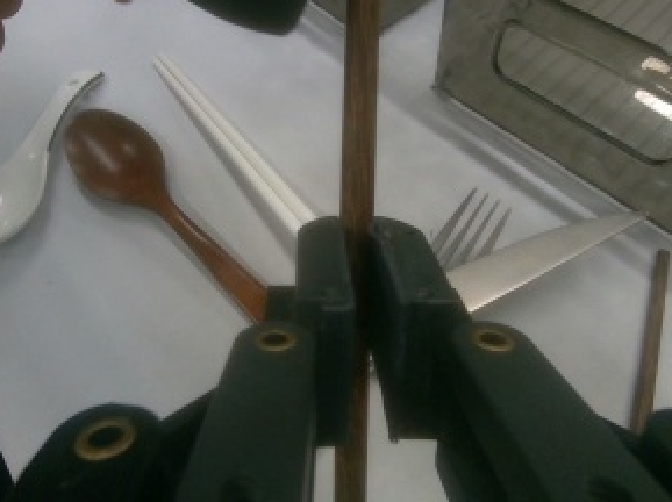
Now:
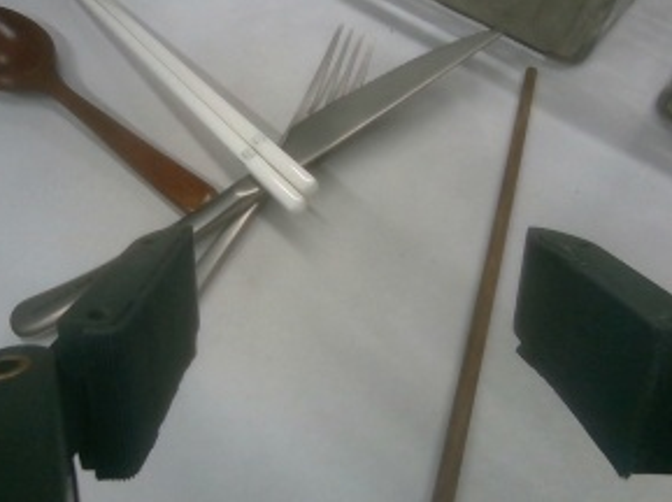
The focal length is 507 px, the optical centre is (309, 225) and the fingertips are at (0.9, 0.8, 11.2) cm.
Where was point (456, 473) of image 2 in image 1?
out of view
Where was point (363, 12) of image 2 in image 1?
[482, 165]
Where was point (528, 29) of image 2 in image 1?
[665, 211]
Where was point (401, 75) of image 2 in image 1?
[536, 248]
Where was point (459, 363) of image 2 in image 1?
out of view
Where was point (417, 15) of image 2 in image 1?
[539, 175]
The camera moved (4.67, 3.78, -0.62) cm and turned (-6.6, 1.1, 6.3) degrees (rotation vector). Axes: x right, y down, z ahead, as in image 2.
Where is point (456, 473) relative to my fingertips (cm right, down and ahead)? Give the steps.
Match in image 1: out of view, so can't triangulate
Depth ≈ 16.3 cm
Right of the camera = (x − centre x) × depth / focal length = (456 − 309) × 16.3 / 507 = 4.7 cm
Down from the camera = (y − centre y) × depth / focal length = (473 − 225) × 16.3 / 507 = 8.0 cm
From the fingertips = (right, down, depth) − fingertips = (4.7, 8.0, 16.3) − (0.9, 0.8, 11.2) = (3.8, 7.2, 5.1) cm
Between the fingers? no
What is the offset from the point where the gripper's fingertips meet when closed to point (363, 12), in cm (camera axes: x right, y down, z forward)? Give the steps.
Match in image 1: (482, 165)
Lens distortion: small
Without the rotation = (482, 165) rotated by (6.6, -1.1, -6.3) degrees = (464, 87)
Disparity in x = 464 − 363 = 101 px
Pixels from centre = 464 − 309 = 155 px
Depth = (focal length × move right − pixels from centre × move ahead) / disparity = (507 × 4.67 − 155 × (-0.62)) / 101 = (2367.69 − (-96.1)) / 101 = 2463.79 / 101 = 24.4 cm
Right of the camera = (x − centre x) × depth / focal length = (363 − 309) × 24.4 / 507 = 2.6 cm
Down from the camera = (y − centre y) × depth / focal length = (12 − 225) × 24.4 / 507 = -10.3 cm
From the fingertips = (right, down, depth) − fingertips = (2.6, -10.3, 24.4) − (0.9, 0.8, 11.2) = (1.7, -11.1, 13.2) cm
Between the fingers? no
